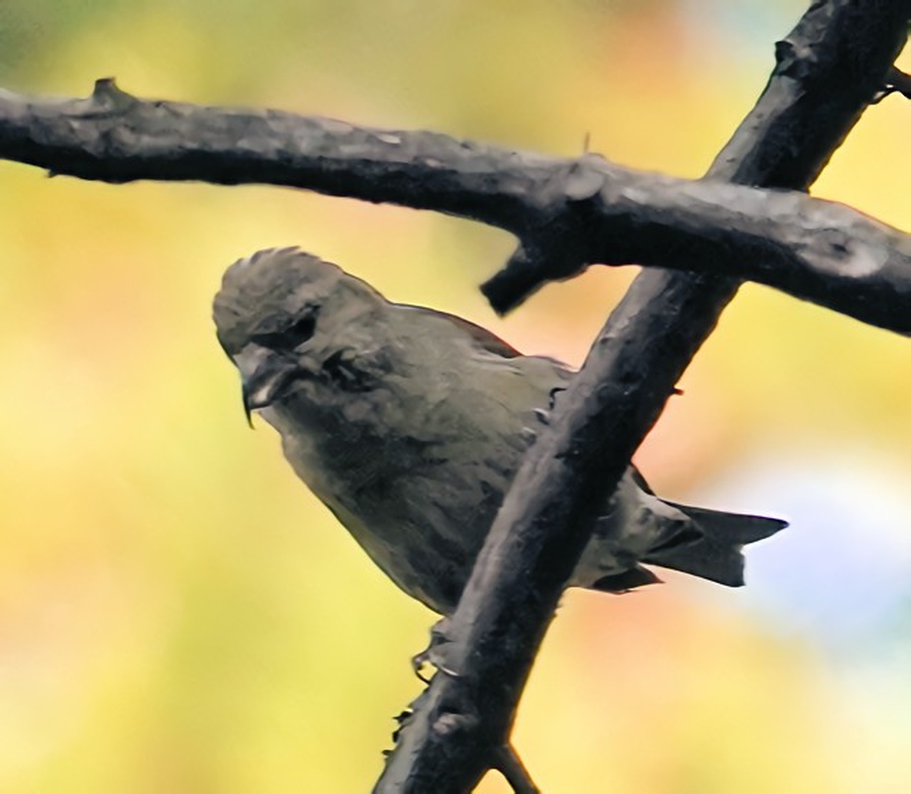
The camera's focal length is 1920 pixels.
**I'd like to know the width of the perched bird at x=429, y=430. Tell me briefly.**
The perched bird at x=429, y=430: about 5.6 centimeters.

